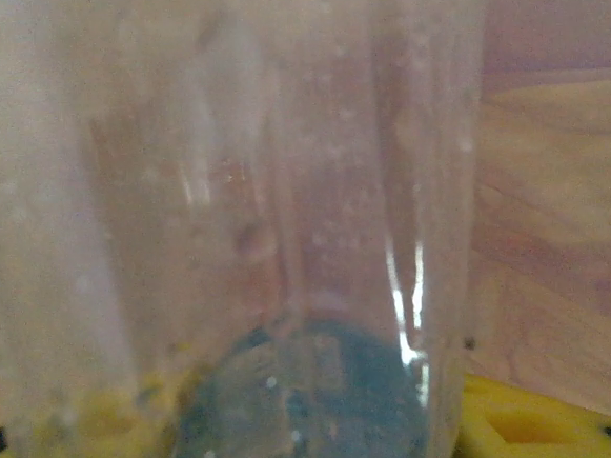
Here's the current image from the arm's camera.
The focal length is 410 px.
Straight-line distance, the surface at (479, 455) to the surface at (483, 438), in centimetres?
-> 0.3 cm
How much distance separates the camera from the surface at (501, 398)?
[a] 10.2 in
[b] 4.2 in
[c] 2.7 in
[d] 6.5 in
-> c
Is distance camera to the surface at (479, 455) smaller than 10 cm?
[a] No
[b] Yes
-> b
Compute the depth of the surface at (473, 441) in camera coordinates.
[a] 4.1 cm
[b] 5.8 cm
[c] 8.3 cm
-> b
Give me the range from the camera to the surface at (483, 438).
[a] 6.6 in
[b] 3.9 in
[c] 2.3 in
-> c
